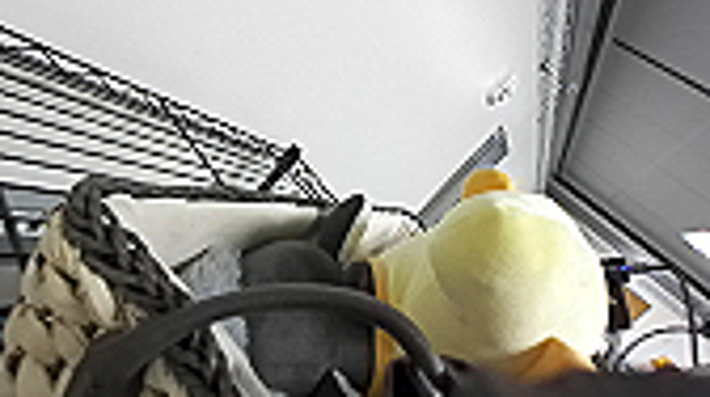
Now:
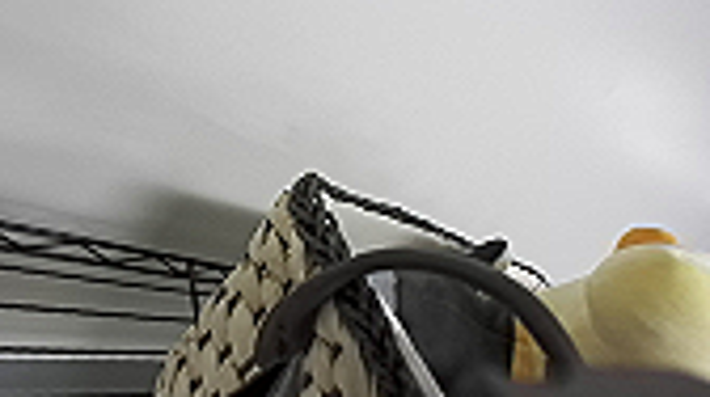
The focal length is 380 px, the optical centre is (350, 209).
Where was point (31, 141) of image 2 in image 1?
out of view
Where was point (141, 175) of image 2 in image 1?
out of view
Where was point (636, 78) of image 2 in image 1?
out of view
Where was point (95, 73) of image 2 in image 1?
out of view
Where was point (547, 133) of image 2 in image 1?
out of view
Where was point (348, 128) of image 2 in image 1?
out of view
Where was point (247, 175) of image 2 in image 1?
out of view
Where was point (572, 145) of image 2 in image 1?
out of view
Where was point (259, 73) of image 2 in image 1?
out of view
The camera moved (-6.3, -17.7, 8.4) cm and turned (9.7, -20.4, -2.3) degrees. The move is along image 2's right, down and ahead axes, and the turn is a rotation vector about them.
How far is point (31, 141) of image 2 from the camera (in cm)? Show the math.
Same point in image 1: out of view, so can't triangulate
Depth ≈ 29.4 cm
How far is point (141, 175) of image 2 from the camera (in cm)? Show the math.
Same point in image 1: out of view, so can't triangulate
Depth ≈ 34.5 cm
